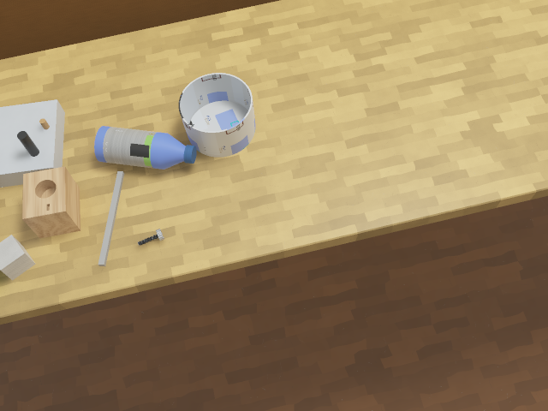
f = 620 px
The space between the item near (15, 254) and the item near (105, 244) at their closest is 10 centimetres.
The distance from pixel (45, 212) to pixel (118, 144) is 16 centimetres.
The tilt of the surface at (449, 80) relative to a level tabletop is 0°.
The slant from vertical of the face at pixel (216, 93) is 1°.
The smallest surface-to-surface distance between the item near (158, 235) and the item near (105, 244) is 5 centimetres.
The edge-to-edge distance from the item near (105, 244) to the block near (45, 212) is 4 centimetres.
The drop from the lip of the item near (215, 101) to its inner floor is 7 centimetres.
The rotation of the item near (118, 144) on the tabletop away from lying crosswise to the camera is 10°.
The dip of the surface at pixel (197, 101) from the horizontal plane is 89°.
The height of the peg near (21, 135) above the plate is 5 centimetres.
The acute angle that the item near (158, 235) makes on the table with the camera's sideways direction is 24°.
